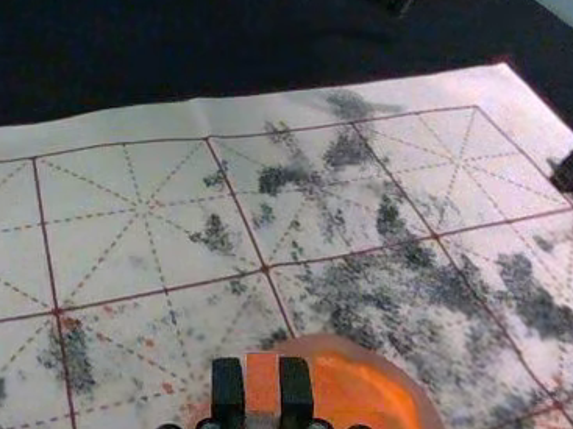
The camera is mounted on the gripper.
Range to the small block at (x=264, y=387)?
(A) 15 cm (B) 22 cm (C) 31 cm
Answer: A
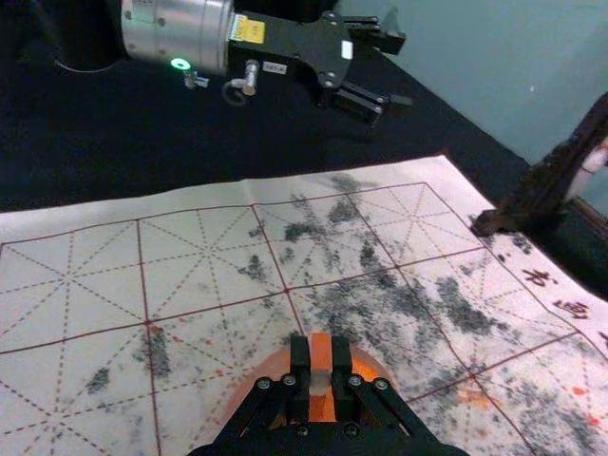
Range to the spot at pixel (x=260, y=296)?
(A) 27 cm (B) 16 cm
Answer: A
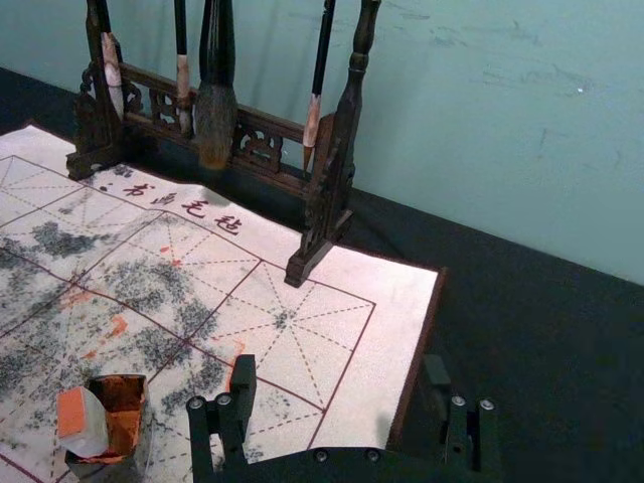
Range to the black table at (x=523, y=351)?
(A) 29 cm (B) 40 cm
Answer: A
